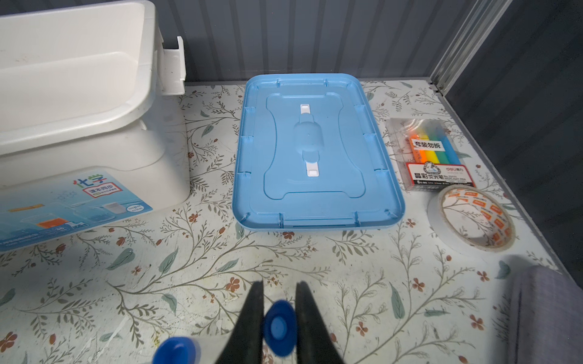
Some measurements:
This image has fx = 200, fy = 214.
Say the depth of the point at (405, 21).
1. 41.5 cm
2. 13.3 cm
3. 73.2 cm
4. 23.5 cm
1
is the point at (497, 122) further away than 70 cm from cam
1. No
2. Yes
1
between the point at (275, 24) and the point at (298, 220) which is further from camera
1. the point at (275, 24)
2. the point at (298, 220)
1
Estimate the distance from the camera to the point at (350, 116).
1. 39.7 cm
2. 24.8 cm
1
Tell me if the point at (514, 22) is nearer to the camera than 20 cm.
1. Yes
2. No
2
